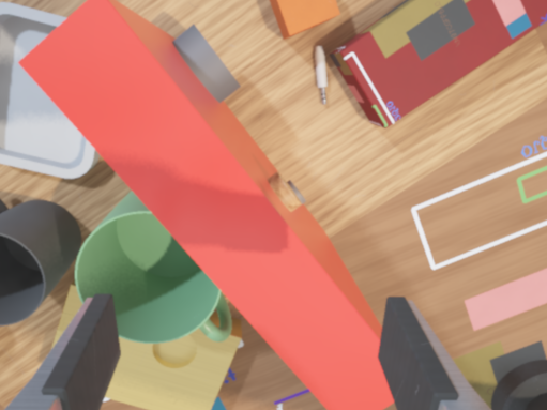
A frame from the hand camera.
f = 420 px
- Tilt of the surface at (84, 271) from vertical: 0°
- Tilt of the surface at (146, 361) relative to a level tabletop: 0°
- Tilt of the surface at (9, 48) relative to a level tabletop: 0°
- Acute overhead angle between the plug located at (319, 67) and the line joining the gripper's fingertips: 81°
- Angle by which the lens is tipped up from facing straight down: 18°
